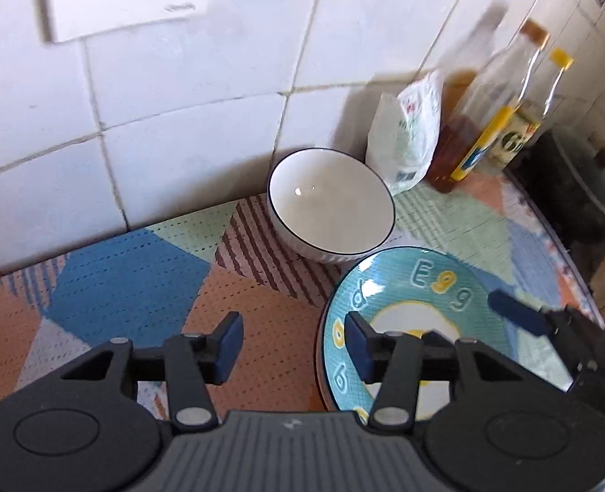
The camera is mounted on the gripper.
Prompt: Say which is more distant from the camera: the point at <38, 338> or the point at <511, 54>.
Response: The point at <511, 54> is further away.

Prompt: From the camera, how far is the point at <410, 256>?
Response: Roughly 311 millimeters from the viewpoint.

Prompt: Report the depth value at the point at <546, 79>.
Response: Somewhere near 342 millimeters.

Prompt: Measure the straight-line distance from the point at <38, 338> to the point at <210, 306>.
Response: Around 167 millimeters.

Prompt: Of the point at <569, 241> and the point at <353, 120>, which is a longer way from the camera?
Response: The point at <569, 241> is further away.

